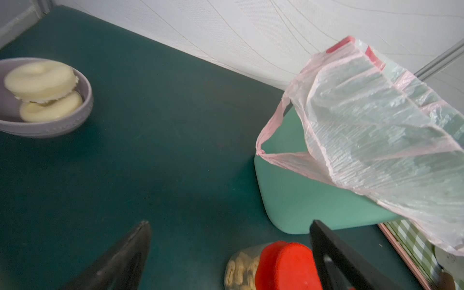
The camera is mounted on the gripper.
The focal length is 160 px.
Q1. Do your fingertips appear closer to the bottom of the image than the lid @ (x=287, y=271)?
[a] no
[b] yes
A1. [a] no

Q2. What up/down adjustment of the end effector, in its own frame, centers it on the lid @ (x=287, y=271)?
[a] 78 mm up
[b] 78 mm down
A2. [b] 78 mm down

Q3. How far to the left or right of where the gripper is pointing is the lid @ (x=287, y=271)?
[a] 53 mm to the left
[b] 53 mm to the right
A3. [b] 53 mm to the right

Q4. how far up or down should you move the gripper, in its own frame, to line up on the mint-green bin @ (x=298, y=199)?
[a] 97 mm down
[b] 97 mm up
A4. [a] 97 mm down

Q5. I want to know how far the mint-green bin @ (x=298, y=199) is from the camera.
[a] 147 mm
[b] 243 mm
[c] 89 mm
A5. [b] 243 mm

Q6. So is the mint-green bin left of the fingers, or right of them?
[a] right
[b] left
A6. [a] right

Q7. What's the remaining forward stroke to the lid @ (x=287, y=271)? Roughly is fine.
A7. 19 mm.

